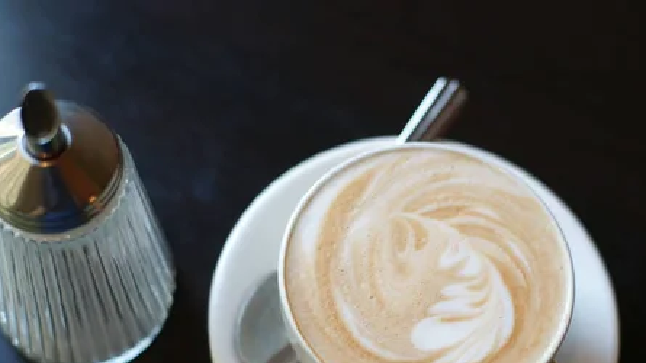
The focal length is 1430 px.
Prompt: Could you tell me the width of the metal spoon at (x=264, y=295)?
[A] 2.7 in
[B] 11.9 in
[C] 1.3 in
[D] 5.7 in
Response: [C]

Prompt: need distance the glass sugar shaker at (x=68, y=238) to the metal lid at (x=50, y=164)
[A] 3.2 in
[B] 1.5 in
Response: [B]

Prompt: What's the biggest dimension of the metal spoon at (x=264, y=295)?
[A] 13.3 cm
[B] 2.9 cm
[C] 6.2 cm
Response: [A]

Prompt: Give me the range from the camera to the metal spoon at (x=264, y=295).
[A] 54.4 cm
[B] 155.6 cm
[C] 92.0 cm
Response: [A]

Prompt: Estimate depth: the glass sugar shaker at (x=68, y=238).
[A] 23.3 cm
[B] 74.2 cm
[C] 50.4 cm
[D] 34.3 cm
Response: [C]

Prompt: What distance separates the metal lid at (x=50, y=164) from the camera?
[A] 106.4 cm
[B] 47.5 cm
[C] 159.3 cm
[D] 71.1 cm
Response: [B]

